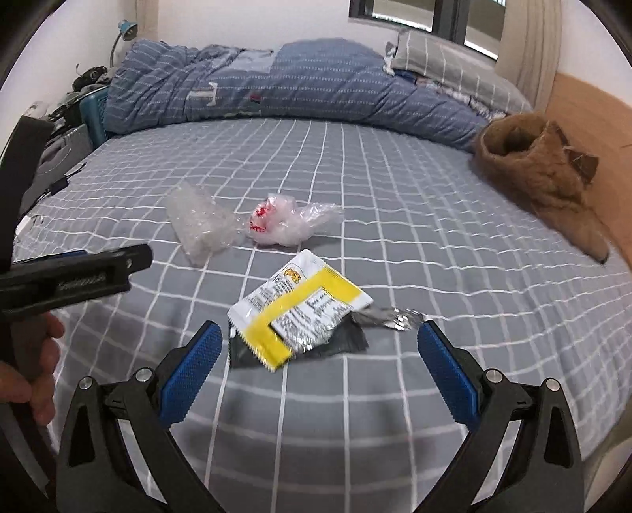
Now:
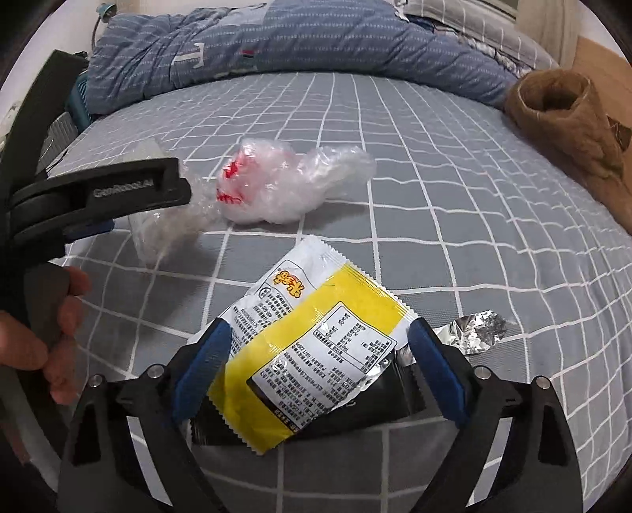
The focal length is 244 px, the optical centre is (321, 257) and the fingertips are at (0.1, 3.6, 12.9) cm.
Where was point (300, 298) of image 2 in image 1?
[298, 283]
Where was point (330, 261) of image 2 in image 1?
[316, 264]
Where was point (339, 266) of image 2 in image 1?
[322, 267]
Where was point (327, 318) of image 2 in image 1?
[313, 295]
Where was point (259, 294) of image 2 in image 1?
[275, 280]
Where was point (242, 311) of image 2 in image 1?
[265, 289]
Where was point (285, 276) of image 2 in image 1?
[290, 271]
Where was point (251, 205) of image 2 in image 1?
[270, 233]
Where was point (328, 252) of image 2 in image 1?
[315, 259]
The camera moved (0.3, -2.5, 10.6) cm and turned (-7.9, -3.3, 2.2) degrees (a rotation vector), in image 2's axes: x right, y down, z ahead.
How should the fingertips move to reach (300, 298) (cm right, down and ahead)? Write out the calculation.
Same point in image 1: (298, 283)
Lens distortion: small
With the camera's turn undone = (298, 283) rotated by (7.9, 3.3, -2.2) degrees = (313, 250)
Shift in y = 250 − 298 = -48 px
Pixels from centre = 250 − 257 = -7 px
Depth = (focal length × move down − pixels from centre × move ahead) ÷ shift = (244 × (-2.5) − (-7) × 10.6) ÷ (-48) = (-610 − (-74.2)) ÷ (-48) = -535.8 ÷ (-48) = 11.2 cm
Right of the camera = (x − centre x) × depth ÷ focal length = (300 − 321) × 11.2 ÷ 244 = -1.0 cm
Down from the camera = (y − centre y) × depth ÷ focal length = (298 − 257) × 11.2 ÷ 244 = 1.9 cm
Offset = (right, down, depth) − fingertips = (-1.0, 1.9, 11.2) − (0.1, 3.6, 12.9) = (-1.1, -1.7, -1.7) cm
If I closed now, would that point be between the fingertips? no
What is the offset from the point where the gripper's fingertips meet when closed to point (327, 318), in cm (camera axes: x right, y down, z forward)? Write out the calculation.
Same point in image 1: (313, 295)
Lens distortion: small
With the camera's turn undone = (313, 295) rotated by (7.9, 3.3, -2.2) degrees = (328, 261)
Shift in y = 261 − 318 = -57 px
Pixels from centre = 261 − 257 = 4 px
Depth = (focal length × move down − pixels from centre × move ahead) ÷ shift = (244 × (-2.5) − 4 × 10.6) ÷ (-57) = (-610 − 42.4) ÷ (-57) = -652.4 ÷ (-57) = 11.4 cm
Right of the camera = (x − centre x) × depth ÷ focal length = (327 − 321) × 11.4 ÷ 244 = 0.3 cm
Down from the camera = (y − centre y) × depth ÷ focal length = (318 − 257) × 11.4 ÷ 244 = 2.9 cm
Offset = (right, down, depth) − fingertips = (0.3, 2.9, 11.4) − (0.1, 3.6, 12.9) = (0.2, -0.7, -1.5) cm
If I closed now, would that point be between the fingertips? maybe
